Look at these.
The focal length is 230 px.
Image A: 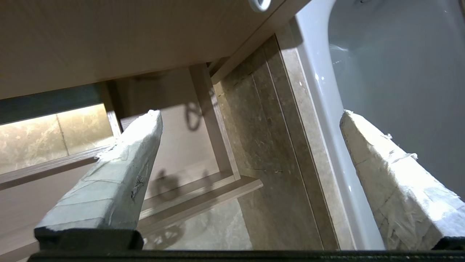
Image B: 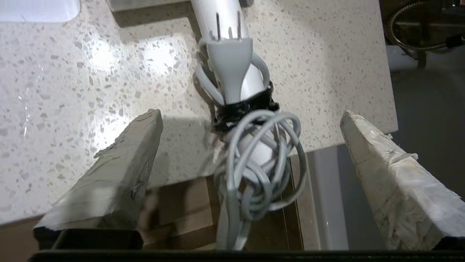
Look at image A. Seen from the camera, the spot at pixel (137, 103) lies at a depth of 63.7 centimeters.
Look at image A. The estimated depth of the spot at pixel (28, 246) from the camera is 49.6 centimeters.
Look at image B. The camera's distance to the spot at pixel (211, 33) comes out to 16.2 centimeters.
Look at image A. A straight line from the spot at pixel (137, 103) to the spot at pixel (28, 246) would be 39.0 centimeters long.
